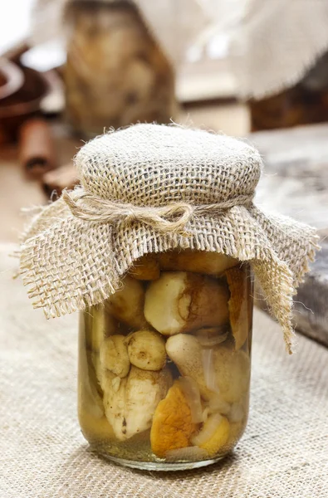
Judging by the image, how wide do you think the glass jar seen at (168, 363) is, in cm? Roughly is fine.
Approximately 9 centimetres.
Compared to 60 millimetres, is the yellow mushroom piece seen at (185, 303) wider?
No
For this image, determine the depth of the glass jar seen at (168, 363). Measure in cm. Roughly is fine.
59 centimetres, roughly.
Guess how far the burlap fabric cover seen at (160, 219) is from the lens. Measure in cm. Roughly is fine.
Around 57 centimetres.
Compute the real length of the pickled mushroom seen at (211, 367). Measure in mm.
46 millimetres or so.
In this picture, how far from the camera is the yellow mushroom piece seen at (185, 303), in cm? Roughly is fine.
The yellow mushroom piece seen at (185, 303) sits about 59 centimetres away.
